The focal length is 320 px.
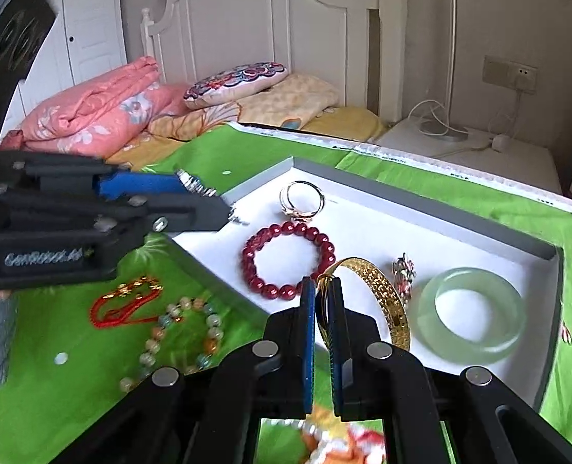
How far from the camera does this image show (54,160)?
13.6 cm

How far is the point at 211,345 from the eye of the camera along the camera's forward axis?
0.638 feet

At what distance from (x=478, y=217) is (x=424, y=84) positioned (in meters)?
0.841

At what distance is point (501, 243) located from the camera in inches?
8.74

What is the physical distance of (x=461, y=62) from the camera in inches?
29.83

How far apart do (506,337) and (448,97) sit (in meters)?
0.859

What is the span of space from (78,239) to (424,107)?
1.017 meters

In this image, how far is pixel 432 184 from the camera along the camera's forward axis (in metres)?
0.331

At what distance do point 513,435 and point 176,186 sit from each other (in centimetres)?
18.0

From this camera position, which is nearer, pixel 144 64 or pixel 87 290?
pixel 87 290

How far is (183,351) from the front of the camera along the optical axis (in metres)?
0.196

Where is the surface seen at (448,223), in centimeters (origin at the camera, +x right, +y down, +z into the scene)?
(14.1, -0.6, 25.0)

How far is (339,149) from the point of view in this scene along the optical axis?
421mm

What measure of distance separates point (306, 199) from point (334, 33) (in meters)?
0.893

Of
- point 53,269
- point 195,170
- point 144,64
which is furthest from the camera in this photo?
point 144,64

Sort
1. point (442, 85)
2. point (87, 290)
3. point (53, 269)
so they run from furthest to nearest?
1. point (442, 85)
2. point (87, 290)
3. point (53, 269)

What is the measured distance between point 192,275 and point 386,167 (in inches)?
10.19

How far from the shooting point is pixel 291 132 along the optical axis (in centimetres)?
49.0

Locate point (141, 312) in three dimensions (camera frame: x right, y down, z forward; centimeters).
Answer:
(-11.4, 6.4, 22.5)

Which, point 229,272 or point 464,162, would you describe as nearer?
point 229,272

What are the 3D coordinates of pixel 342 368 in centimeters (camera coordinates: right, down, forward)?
(1.4, 3.6, 7.6)

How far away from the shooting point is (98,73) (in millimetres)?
1722

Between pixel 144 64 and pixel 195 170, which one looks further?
pixel 144 64
